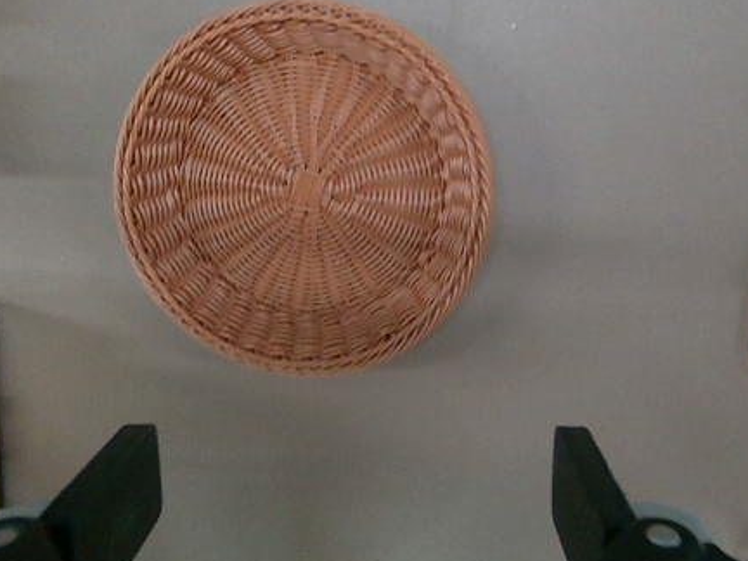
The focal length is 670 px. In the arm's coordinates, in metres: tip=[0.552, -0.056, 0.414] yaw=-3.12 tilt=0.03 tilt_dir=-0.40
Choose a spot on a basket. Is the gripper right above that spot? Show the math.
Basket: at (305, 161)
Where the gripper would land: (407, 210)
Gap right in the picture ≈ -0.083 m
Gap up in the picture ≈ 0.042 m
Picture right, in the arm's axes = (cos(yaw), sin(yaw)) = (cos(-3.12), sin(-3.12)) = (-1.000, -0.022)
Picture up, in the arm's axes = (-sin(yaw), cos(yaw)) = (0.022, -1.000)
Move = gap right · picture right + gap up · picture up = -0.083 · (-1.000, -0.022) + 0.042 · (0.022, -1.000) = (0.084, -0.040) m
Target = tip + move = (0.552, -0.056) + (0.084, -0.040) = (0.636, -0.096) m
Length of the move = √(0.084² + (-0.040)²) = 0.093 m
Lined up (within 0.02 m)? 0.093 ≥ 0.02, so no
